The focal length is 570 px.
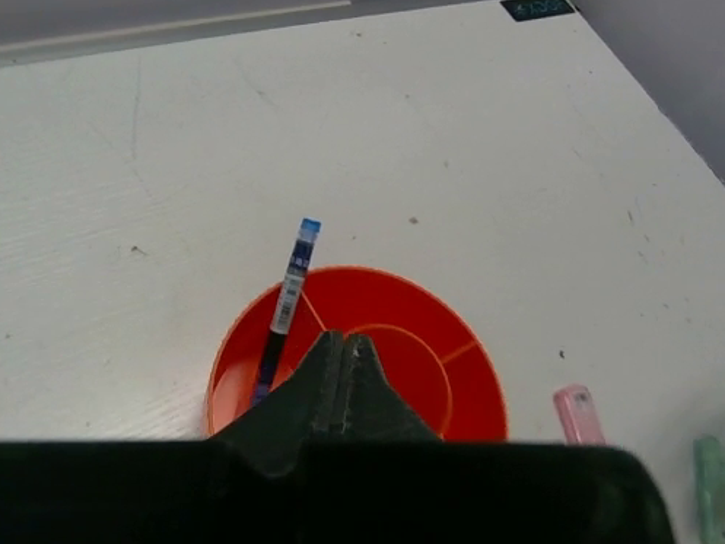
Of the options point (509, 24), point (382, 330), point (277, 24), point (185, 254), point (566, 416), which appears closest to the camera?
point (382, 330)

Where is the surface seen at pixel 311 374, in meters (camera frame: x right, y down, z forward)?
(-0.010, 0.020, 0.112)

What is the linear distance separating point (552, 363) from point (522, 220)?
13.0cm

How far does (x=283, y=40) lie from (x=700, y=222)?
1.467ft

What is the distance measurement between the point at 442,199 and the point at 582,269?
0.451ft

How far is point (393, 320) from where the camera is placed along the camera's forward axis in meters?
0.325

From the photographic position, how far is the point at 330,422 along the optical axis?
88 mm

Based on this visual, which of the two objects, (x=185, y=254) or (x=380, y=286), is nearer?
(x=380, y=286)

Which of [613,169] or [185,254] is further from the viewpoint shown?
[613,169]

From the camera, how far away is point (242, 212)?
410mm

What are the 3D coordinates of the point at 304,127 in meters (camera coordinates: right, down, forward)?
(-0.047, -0.116, 0.464)

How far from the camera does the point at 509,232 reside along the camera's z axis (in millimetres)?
484

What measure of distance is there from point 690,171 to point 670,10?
7.90 inches

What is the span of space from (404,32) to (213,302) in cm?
34.6

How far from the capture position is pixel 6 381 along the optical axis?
0.312 m

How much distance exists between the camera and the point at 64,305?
1.115 ft

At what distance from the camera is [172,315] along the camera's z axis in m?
0.358

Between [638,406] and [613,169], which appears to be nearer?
[638,406]

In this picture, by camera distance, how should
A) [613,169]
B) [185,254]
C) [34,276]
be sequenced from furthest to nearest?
[613,169], [185,254], [34,276]

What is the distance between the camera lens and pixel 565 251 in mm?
495

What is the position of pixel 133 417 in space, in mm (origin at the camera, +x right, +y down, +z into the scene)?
(-130, 83, 323)

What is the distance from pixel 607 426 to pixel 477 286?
142mm

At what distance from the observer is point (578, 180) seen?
0.545 m
